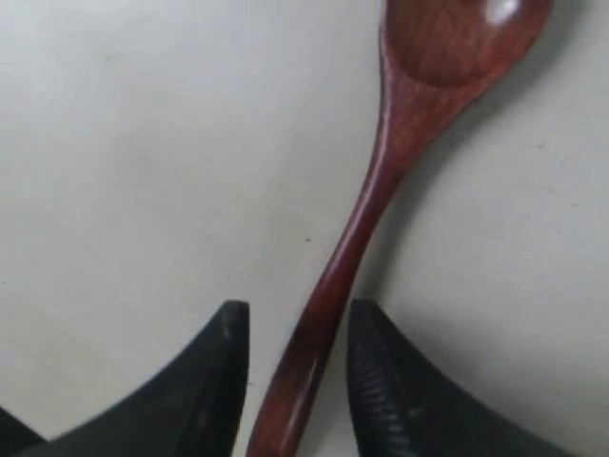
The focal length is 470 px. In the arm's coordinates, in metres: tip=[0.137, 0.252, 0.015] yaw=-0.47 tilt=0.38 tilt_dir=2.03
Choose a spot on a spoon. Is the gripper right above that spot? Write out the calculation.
Spoon: at (447, 49)
Going straight down, the gripper lands at: (312, 318)
Gap right in the picture ≈ 0.031 m
Gap up in the picture ≈ 0.071 m
Picture right, in the arm's axes = (cos(yaw), sin(yaw)) = (cos(-0.47), sin(-0.47)) = (0.892, -0.453)
Picture up, in the arm's axes = (-sin(yaw), cos(yaw)) = (0.453, 0.892)
Move = gap right · picture right + gap up · picture up = 0.031 · (0.892, -0.453) + 0.071 · (0.453, 0.892) = (0.060, 0.049) m
Target = tip + move = (0.137, 0.252) + (0.060, 0.049) = (0.197, 0.301) m
Length of the move = √(0.060² + 0.049²) = 0.077 m
Lined up (within 0.02 m)? 0.077 ≥ 0.02, so no
